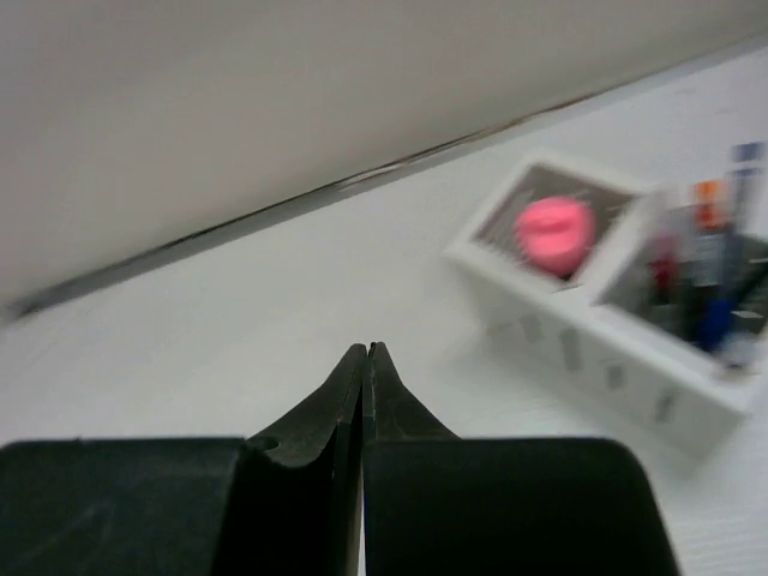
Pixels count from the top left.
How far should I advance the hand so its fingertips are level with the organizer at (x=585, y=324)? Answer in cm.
8
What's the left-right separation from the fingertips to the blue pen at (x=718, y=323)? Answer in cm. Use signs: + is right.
+18
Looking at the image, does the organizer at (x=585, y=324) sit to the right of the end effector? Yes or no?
yes
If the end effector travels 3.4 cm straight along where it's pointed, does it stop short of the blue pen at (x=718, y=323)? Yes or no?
yes
